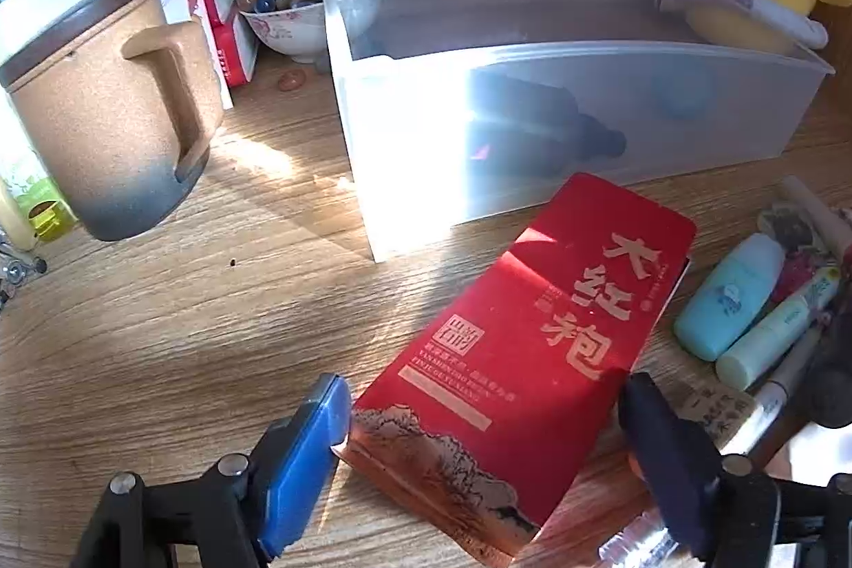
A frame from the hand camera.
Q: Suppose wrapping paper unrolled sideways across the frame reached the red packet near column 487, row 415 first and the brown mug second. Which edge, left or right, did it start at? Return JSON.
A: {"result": "right"}
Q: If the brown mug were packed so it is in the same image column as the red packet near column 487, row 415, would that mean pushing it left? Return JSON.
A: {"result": "no"}
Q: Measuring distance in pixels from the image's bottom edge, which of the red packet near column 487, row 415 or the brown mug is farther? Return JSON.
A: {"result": "the brown mug"}
